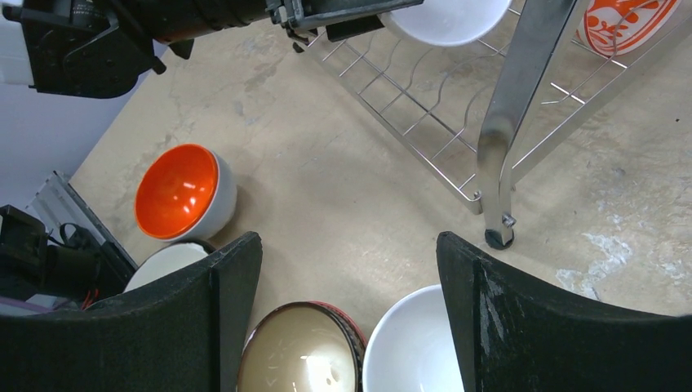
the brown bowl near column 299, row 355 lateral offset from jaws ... Left: 4.4 centimeters
